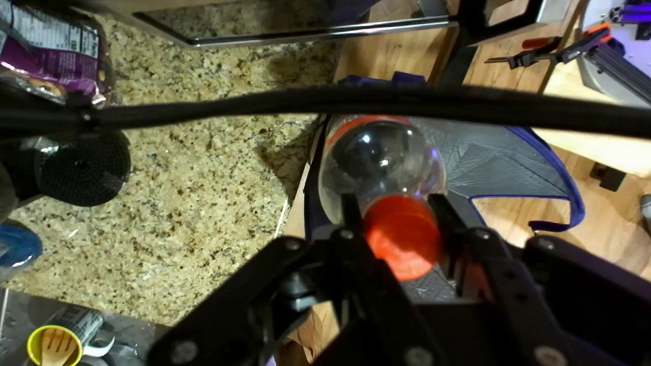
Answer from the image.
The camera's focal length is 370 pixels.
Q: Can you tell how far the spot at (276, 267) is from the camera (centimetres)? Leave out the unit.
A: 10.9
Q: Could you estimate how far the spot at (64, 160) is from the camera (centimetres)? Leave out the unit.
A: 50.3
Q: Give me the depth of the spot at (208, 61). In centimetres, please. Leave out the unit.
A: 54.3
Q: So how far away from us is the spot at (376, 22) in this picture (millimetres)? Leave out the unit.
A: 486
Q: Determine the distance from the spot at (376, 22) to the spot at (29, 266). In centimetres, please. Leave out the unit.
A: 62.1
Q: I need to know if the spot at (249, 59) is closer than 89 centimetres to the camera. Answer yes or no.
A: yes
